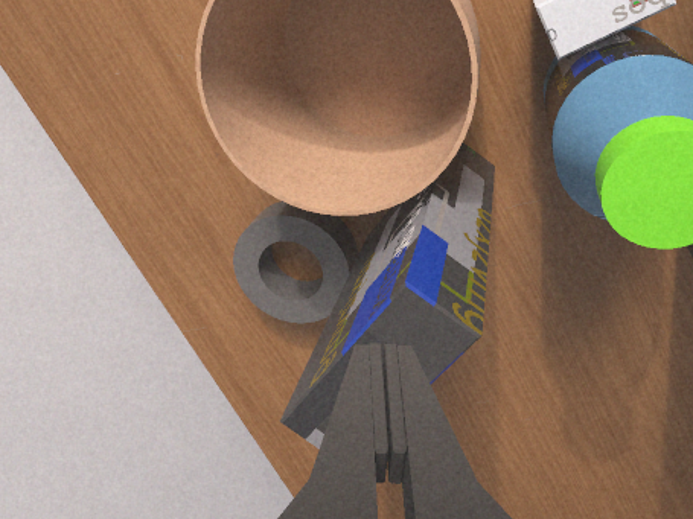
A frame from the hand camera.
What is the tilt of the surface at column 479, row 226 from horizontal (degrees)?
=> 90 degrees.
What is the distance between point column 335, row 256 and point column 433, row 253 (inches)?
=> 4.5 in.
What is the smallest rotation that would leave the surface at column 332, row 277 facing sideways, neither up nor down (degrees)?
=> 90 degrees.
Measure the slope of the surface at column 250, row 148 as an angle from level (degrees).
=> 89 degrees.
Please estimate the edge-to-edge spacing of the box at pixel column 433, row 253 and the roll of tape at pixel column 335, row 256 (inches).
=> 0.3 in.
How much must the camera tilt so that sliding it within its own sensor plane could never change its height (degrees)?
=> 31 degrees.
